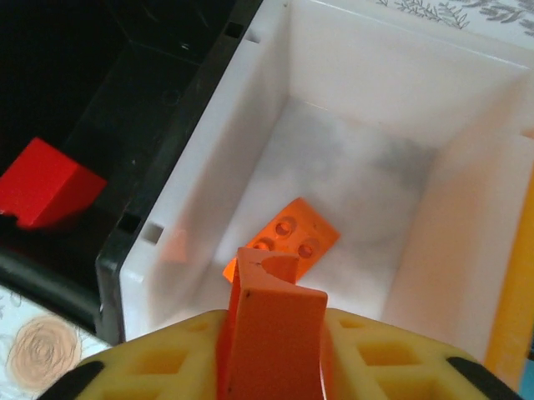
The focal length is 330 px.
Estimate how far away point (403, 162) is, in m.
0.197
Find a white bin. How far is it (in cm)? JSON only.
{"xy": [380, 114], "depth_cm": 19.0}
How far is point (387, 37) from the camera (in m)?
0.142
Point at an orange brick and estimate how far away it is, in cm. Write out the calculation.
Location: (299, 232)
Edges: (272, 220), (316, 262)
Size in pixels = sqrt((316 - 272)**2 + (262 - 220)**2) = 61 px
Physical size ~ 3.0 cm
Distance from the camera = focal length * physical size / size in pixels = 330 * 3.0 / 61 = 16.2 cm
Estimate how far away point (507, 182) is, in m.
0.116
